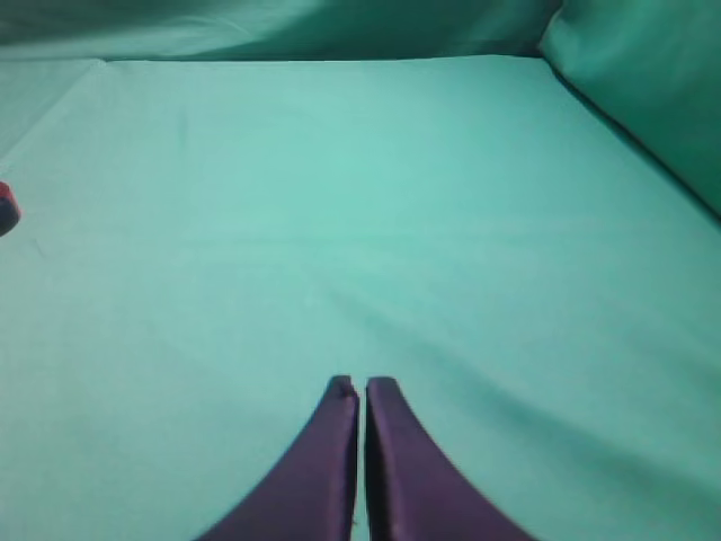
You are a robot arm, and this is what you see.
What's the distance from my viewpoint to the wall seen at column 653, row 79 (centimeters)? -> It's 49.4cm away.
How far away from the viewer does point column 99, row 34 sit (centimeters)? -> That's 63.7cm.
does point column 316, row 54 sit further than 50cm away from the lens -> yes
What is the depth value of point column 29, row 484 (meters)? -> Depth: 0.240m.
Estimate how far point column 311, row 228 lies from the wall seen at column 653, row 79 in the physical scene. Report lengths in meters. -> That's roughly 0.343m.
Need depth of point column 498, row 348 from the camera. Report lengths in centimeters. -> Point column 498, row 348 sits about 30.1cm away.
